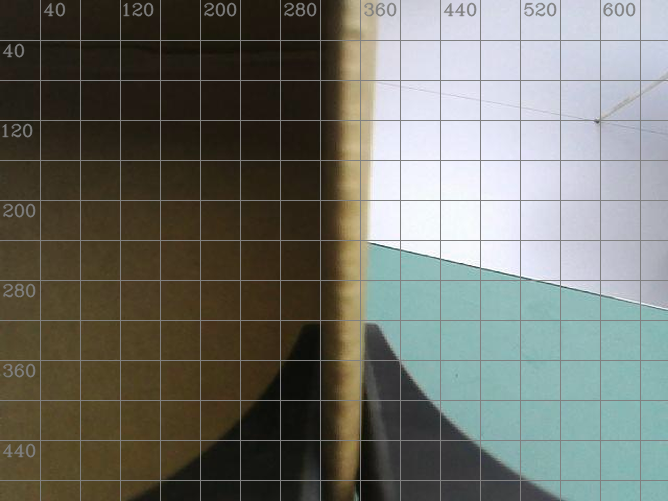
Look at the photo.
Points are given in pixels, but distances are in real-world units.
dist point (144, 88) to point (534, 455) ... 0.446 m
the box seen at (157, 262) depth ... 0.179 m
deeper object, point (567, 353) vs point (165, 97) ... point (567, 353)
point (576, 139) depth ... 2.194 m
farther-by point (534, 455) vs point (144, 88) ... 0.279 m
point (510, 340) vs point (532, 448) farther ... point (510, 340)
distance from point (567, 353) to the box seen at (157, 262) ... 0.479 m
